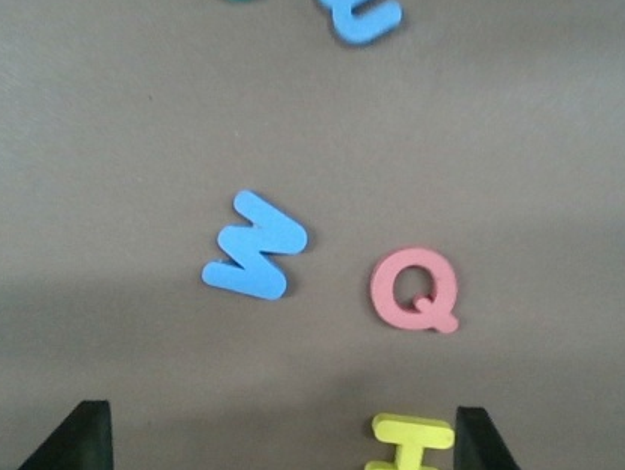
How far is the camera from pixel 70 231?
8.90 inches

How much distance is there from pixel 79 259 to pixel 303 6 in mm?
130

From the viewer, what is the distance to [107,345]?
0.760 feet

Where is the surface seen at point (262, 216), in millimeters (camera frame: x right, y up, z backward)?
(-19, 7, -220)

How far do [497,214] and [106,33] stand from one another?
0.166m

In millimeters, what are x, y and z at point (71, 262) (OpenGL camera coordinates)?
(-93, -11, -228)

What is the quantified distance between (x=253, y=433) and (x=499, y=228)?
127mm

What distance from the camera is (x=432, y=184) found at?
227mm

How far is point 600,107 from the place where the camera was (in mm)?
224

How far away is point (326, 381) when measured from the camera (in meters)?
0.235

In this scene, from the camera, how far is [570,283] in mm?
232

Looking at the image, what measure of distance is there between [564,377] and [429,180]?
0.098 m

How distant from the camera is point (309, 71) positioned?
221 mm

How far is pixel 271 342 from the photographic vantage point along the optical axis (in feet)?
0.764

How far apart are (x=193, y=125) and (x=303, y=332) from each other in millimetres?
91

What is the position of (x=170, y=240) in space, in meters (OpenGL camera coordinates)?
(-0.055, -0.002, -0.227)

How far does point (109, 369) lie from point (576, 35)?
224 mm

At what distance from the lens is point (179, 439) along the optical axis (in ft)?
0.776
